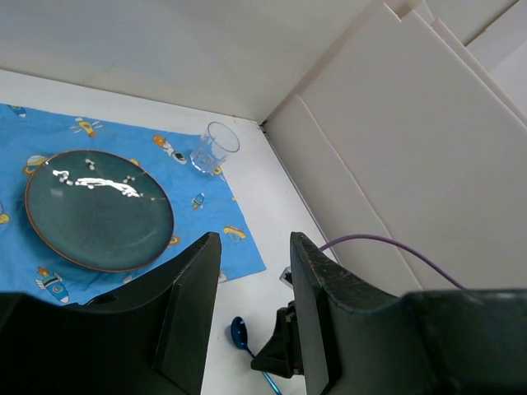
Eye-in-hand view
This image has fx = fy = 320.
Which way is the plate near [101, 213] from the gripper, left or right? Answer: left
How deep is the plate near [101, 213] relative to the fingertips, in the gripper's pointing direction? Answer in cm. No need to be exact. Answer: 22 cm
